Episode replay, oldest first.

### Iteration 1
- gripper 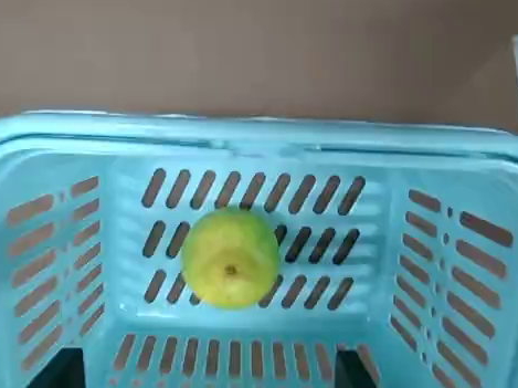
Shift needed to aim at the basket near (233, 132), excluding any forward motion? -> 0.7 centimetres to the right, then 8.3 centimetres up
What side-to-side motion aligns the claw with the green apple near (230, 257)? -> 0.2 centimetres to the right

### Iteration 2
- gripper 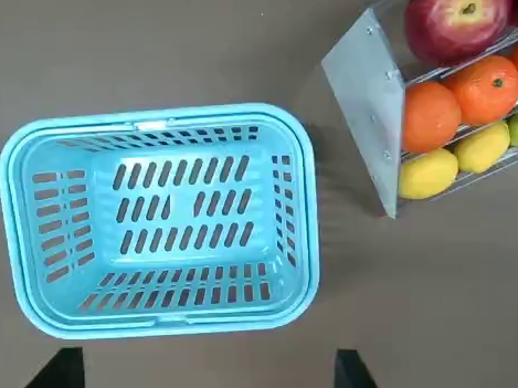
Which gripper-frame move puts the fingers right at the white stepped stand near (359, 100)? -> 14.8 centimetres to the right, then 14.3 centimetres up, then 36.8 centimetres forward
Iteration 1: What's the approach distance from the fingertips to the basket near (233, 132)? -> 4.8 centimetres
